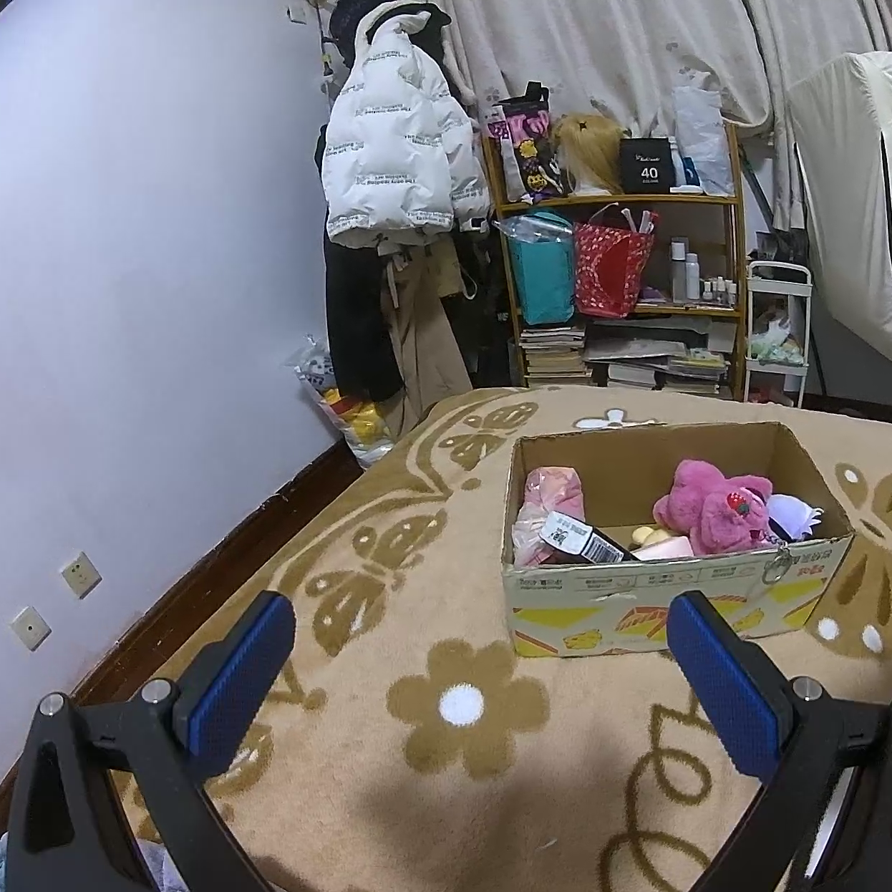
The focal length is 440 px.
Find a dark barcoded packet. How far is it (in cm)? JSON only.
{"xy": [578, 537], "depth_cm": 24.5}
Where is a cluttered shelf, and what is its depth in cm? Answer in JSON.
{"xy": [621, 287], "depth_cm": 106.1}
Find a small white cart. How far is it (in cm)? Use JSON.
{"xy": [778, 330], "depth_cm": 101.5}
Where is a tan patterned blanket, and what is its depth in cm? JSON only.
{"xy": [417, 774], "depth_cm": 24.0}
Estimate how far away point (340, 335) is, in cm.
115.4
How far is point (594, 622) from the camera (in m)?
0.278
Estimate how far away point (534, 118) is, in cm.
91.7
